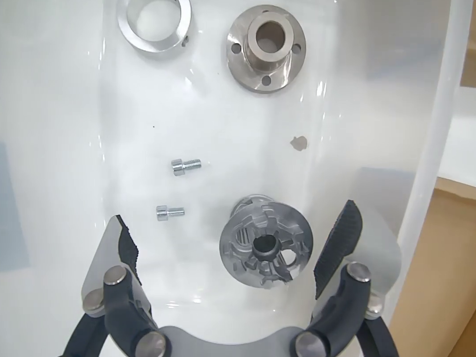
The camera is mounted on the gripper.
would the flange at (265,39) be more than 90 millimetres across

Nope.

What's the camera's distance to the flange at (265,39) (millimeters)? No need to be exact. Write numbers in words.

One hundred fifty millimetres.

